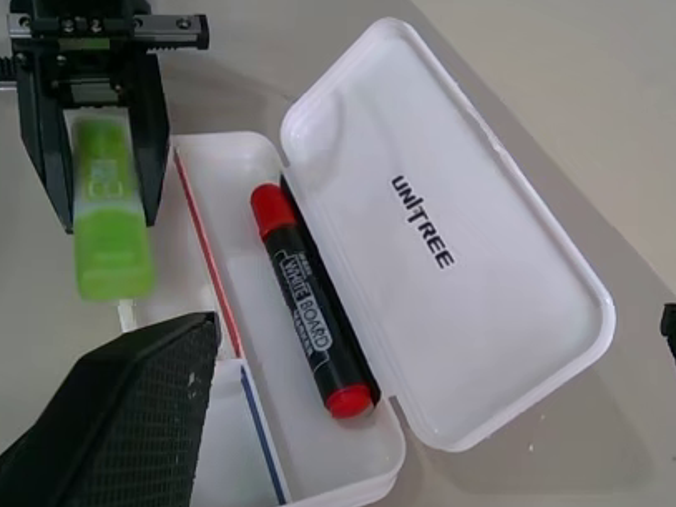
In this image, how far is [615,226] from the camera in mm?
361

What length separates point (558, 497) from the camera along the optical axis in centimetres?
24.8

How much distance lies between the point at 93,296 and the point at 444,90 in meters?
0.168

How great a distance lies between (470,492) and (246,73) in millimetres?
275

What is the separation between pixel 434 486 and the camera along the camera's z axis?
0.246 metres

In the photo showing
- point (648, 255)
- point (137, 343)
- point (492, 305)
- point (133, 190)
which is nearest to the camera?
point (137, 343)

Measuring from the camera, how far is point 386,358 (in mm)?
262

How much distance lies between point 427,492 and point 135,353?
0.192 metres

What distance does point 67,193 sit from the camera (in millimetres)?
273

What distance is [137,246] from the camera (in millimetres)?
266

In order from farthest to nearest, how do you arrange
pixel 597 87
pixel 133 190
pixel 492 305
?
pixel 597 87
pixel 133 190
pixel 492 305

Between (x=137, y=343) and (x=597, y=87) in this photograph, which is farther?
(x=597, y=87)

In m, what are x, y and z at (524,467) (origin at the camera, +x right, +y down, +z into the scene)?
(0.075, 0.087, 0.255)

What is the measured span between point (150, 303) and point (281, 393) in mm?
72

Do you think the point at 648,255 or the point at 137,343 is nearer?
the point at 137,343

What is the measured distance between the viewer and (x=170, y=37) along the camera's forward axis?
282 millimetres

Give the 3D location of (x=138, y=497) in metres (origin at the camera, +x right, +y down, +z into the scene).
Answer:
(-0.022, 0.027, 0.071)

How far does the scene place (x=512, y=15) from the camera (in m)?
0.513

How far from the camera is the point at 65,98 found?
0.291m

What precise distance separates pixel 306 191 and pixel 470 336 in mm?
118

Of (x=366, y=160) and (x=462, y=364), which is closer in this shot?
(x=462, y=364)

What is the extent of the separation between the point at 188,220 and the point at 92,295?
0.068m

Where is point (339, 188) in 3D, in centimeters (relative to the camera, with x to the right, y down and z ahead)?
(0.1, -3.0, 30.9)
